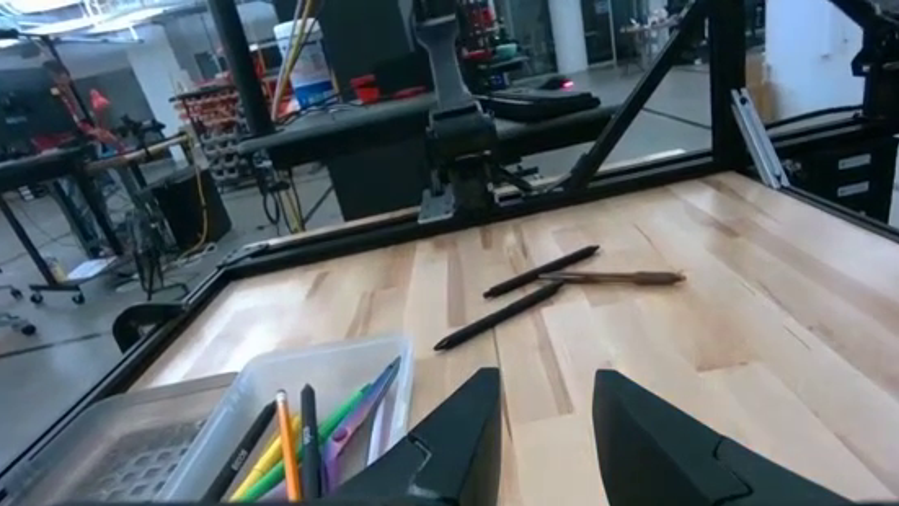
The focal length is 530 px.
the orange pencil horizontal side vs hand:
Left.
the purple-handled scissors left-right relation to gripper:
Left.
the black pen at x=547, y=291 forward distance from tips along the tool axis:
39.0 cm.
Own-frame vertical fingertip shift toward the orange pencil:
Down.
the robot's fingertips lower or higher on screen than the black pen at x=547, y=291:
Lower.
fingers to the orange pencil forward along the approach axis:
15.9 cm.
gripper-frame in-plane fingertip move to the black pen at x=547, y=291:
Right by 3.5 cm, down by 11.3 cm.
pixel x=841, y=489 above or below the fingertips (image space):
Below.
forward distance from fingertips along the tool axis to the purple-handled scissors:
23.1 cm.
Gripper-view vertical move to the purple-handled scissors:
Down.
